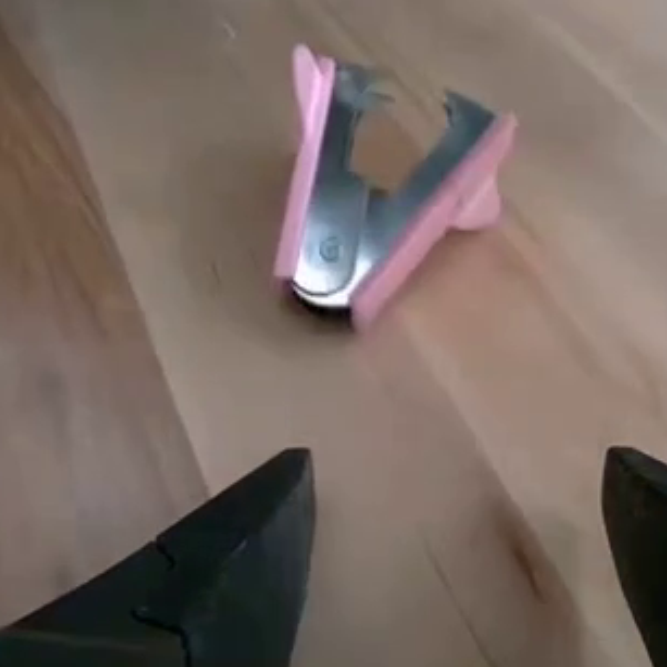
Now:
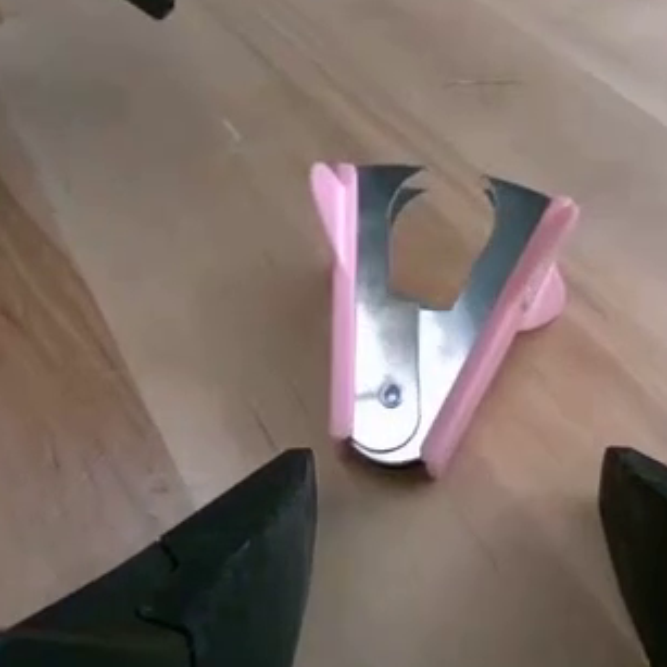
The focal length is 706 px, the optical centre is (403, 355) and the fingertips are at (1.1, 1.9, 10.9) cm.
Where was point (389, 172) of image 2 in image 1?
[363, 73]
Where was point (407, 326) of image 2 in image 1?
[355, 200]
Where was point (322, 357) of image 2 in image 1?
[277, 214]
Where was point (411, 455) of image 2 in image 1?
[341, 301]
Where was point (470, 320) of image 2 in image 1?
[410, 203]
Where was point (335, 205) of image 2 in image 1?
[312, 86]
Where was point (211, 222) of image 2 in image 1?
[197, 102]
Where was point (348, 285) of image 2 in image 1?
[312, 150]
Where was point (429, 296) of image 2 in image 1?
[379, 180]
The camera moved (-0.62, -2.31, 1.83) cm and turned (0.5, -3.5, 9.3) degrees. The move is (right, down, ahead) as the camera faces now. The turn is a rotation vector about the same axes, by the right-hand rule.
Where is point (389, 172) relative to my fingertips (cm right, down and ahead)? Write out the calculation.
Match in image 1: (363, 73)
Lens distortion: small
Corrected for the turn = (363, 73) rotated by (-0.5, 3.5, -9.3) degrees = (362, 88)
Disparity in y = 88 - 172 = -84 px
Pixels from centre = 88 - 355 = -267 px
Depth = (focal length * move down - pixels from centre * move ahead) / disparity = (706 * (-2.31) - (-267) * 1.83) / (-84) = (-1630.86 - (-488.61)) / (-84) = -1142.25 / (-84) = 13.6 cm
Right of the camera = (x - centre x) * depth / focal length = (389 - 403) * 13.6 / 706 = -0.3 cm
Down from the camera = (y - centre y) * depth / focal length = (172 - 355) * 13.6 / 706 = -3.5 cm
Offset = (right, down, depth) - fingertips = (-0.3, -3.5, 13.6) - (1.1, 1.9, 10.9) = (-1.4, -5.4, 2.7) cm
Between the fingers? no
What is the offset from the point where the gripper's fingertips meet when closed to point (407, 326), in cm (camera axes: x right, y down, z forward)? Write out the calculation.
Match in image 1: (355, 200)
Lens distortion: small
Corrected for the turn = (355, 200) rotated by (-0.5, 3.5, -9.3) degrees = (374, 213)
Disparity in y = 213 - 326 = -113 px
Pixels from centre = 213 - 355 = -142 px
Depth = (focal length * move down - pixels from centre * move ahead) / disparity = (706 * (-2.31) - (-142) * 1.83) / (-113) = (-1630.86 - (-259.86)) / (-113) = -1371 / (-113) = 12.1 cm
Right of the camera = (x - centre x) * depth / focal length = (407 - 403) * 12.1 / 706 = 0.1 cm
Down from the camera = (y - centre y) * depth / focal length = (326 - 355) * 12.1 / 706 = -0.5 cm
Offset = (right, down, depth) - fingertips = (0.1, -0.5, 12.1) - (1.1, 1.9, 10.9) = (-1.0, -2.4, 1.2) cm
Between the fingers? no
